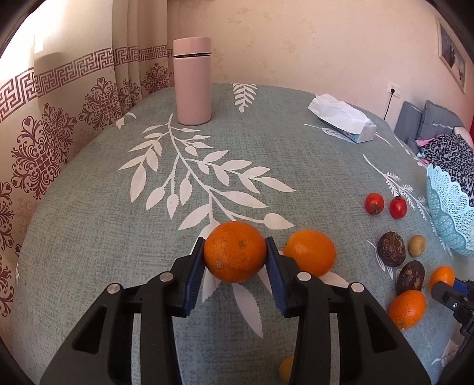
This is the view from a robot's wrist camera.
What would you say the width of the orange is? 37 mm
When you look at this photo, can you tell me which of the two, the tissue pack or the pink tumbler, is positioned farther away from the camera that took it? the tissue pack
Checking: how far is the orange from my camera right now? 97 mm
